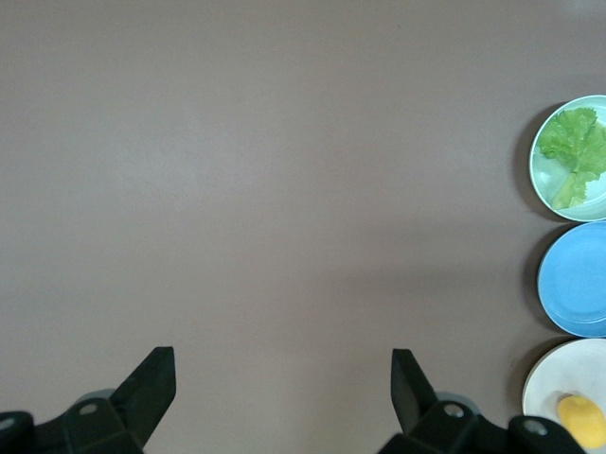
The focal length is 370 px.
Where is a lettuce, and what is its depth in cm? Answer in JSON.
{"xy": [573, 137], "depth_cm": 58.4}
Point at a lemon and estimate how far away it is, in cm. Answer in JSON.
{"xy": [581, 416], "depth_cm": 60.7}
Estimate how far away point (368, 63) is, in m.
0.588
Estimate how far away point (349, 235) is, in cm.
61.8
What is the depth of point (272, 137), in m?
0.601
